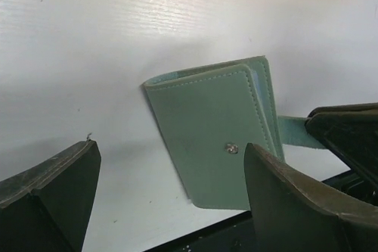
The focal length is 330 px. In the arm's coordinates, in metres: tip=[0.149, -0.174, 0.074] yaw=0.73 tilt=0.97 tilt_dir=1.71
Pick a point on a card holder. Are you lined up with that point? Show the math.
Card holder: pixel (214, 129)
Where the gripper would land if it went straight down: (103, 126)
Error right in the image ≈ 0.057 m
Error up in the image ≈ -0.003 m
Image right, in the arm's axes = (cos(yaw), sin(yaw)) = (cos(0.73), sin(0.73)) = (0.745, 0.667)
Image up, in the arm's axes = (-sin(yaw), cos(yaw)) = (-0.667, 0.745)
Move = error right × image right + error up × image up = 0.057 × (0.745, 0.667) + (-0.003) × (-0.667, 0.745) = (0.044, 0.036) m
Target = tip + move = (0.149, -0.174) + (0.044, 0.036) = (0.193, -0.138) m
Distance to move = √(0.044² + 0.036²) = 0.057 m
Lined up (within 0.02 m)? 0.057 ≥ 0.02, so no
